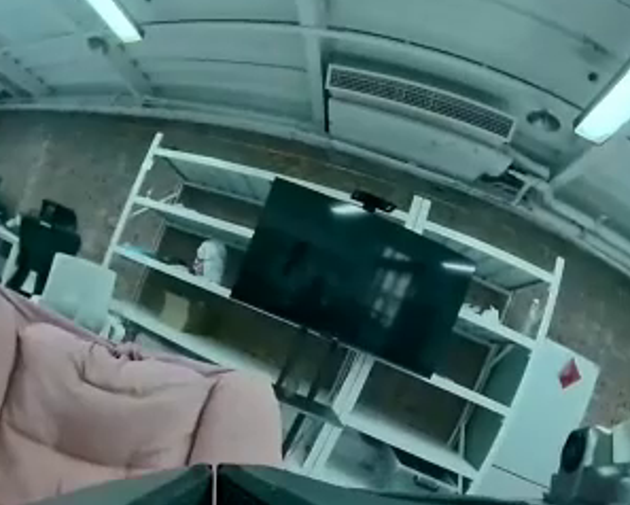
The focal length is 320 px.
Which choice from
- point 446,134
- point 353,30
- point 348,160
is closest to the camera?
point 353,30

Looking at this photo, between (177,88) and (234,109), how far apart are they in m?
0.792

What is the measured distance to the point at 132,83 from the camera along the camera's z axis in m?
2.959

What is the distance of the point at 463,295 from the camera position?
1855 mm

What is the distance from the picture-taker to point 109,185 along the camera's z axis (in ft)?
9.799

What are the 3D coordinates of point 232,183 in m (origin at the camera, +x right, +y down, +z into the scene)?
(-0.658, -0.584, 2.595)

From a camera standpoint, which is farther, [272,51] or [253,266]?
[272,51]

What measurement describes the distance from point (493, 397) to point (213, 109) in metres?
3.449

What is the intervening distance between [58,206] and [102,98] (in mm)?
2381

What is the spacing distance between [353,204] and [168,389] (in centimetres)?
152.3

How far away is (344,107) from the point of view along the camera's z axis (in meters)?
2.445

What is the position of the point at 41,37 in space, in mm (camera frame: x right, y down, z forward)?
(-2679, -2541, 2379)

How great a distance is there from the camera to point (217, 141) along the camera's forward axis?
3.044 meters

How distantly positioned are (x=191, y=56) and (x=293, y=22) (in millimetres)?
1117

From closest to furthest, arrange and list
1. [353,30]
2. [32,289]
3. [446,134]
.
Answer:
[32,289] → [353,30] → [446,134]

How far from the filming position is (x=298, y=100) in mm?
2981

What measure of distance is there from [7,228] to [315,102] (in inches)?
136.65

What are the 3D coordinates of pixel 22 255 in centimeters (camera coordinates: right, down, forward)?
(-198.3, -5.7, 161.4)

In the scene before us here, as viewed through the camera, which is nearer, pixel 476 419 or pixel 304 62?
pixel 476 419

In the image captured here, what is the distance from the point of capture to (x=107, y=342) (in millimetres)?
499

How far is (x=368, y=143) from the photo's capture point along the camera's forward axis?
2776 millimetres

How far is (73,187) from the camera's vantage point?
300.6 centimetres

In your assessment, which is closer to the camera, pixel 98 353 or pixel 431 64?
pixel 98 353
